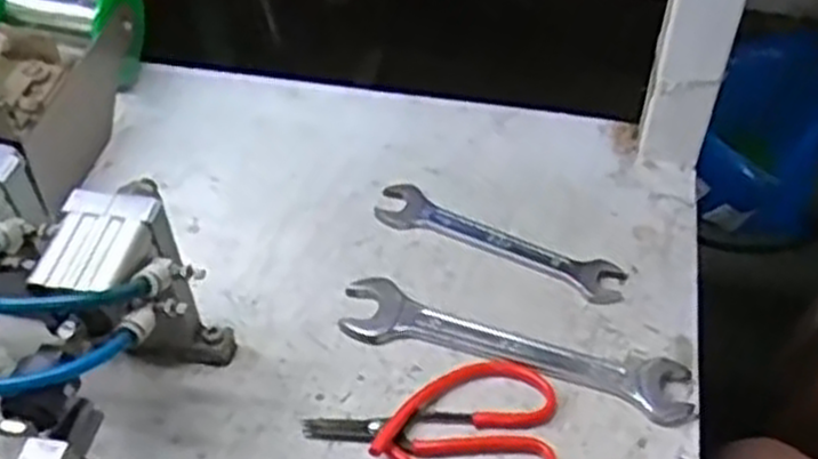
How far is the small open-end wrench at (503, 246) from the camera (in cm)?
54.7
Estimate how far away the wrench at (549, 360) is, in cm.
49.9
